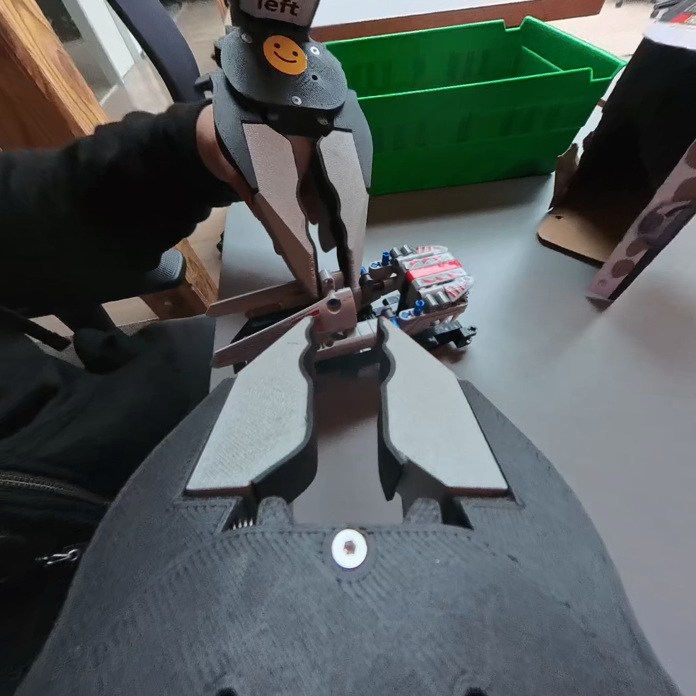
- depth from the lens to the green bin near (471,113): 0.296 metres
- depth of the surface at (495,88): 0.278 metres
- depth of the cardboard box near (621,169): 0.307 metres
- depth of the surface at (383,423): 0.078 metres
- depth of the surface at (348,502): 0.183 metres
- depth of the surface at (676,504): 0.169 metres
